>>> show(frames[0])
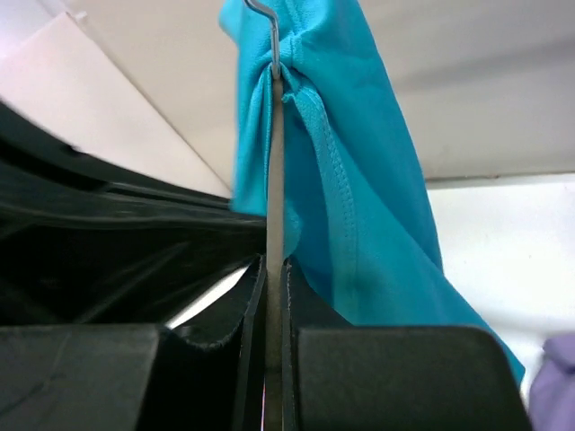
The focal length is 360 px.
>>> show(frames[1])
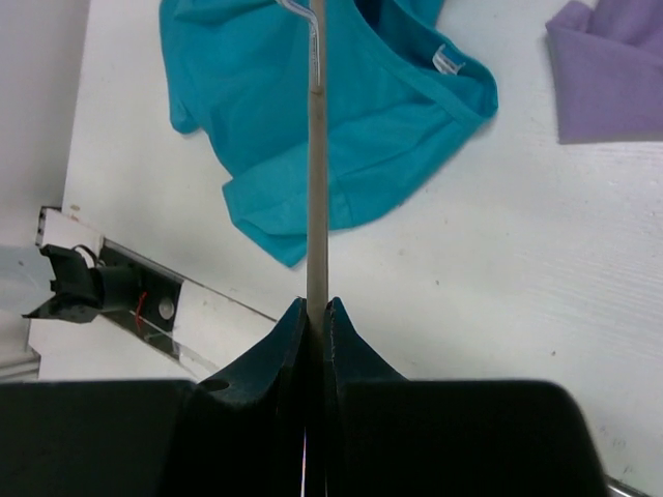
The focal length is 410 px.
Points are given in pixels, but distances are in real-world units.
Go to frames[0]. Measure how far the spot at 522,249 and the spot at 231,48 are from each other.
59 cm
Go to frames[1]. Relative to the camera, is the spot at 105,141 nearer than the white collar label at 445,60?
no
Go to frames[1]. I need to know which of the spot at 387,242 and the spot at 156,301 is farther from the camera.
the spot at 156,301
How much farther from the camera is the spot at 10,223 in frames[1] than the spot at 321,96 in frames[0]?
57 cm
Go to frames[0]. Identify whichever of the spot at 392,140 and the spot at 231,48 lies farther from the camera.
the spot at 231,48
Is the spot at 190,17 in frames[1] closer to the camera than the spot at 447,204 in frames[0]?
yes
